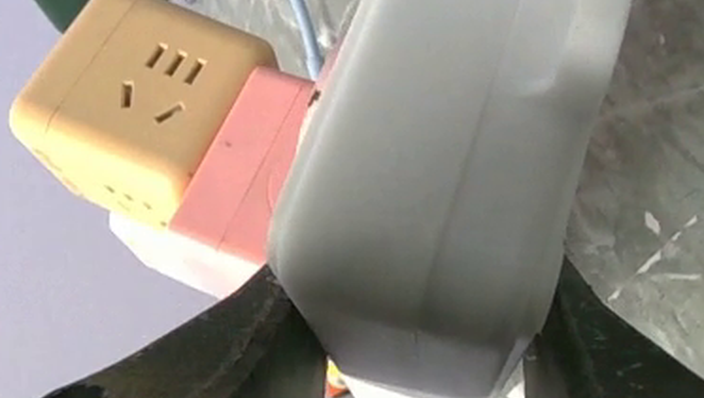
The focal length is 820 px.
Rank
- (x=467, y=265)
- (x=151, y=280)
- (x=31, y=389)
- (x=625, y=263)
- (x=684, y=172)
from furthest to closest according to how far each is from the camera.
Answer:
(x=151, y=280) > (x=31, y=389) > (x=625, y=263) > (x=684, y=172) > (x=467, y=265)

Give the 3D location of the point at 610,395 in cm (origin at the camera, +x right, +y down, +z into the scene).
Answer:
(2.5, 1.9, 7.8)

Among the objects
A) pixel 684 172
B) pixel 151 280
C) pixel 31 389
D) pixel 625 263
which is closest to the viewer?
pixel 684 172

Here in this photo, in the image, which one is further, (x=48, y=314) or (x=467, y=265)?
(x=48, y=314)

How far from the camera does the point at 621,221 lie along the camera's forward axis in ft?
0.854

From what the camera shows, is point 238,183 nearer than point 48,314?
Yes

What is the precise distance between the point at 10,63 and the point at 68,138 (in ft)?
1.924

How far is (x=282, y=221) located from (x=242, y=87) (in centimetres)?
15.4

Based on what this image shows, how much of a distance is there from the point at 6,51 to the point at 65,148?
1.947ft

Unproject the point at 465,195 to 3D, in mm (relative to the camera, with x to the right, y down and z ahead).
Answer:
(12, 0, 83)

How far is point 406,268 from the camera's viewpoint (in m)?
0.084

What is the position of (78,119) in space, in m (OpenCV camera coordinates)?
(-0.074, -0.022, 0.236)

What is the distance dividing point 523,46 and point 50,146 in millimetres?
188

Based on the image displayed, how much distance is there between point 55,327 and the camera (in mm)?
666

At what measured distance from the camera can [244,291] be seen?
0.384ft

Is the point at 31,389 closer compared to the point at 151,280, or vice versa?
the point at 31,389

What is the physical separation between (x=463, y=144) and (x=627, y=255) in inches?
7.80

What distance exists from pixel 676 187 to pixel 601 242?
0.173 ft

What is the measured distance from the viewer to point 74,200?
71.7 centimetres

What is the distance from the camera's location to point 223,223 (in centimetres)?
22.4

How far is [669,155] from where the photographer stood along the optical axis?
0.228 meters

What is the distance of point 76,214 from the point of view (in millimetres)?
712

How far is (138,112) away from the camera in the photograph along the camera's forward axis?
23.4 cm
